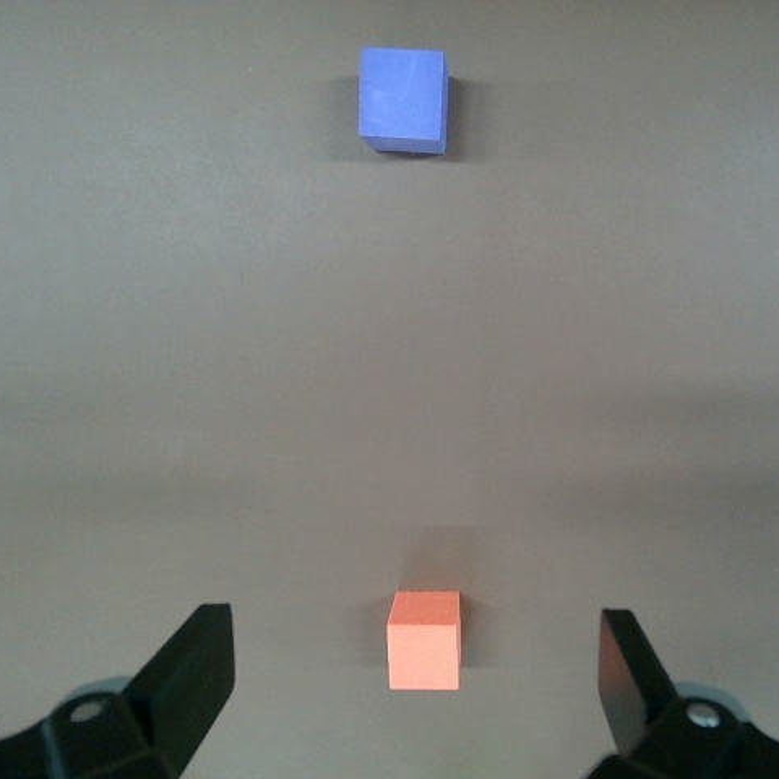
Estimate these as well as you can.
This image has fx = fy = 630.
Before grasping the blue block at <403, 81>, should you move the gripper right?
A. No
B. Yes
A
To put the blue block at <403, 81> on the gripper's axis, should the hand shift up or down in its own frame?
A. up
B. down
A
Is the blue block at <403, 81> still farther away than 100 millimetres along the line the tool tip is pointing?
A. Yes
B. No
A
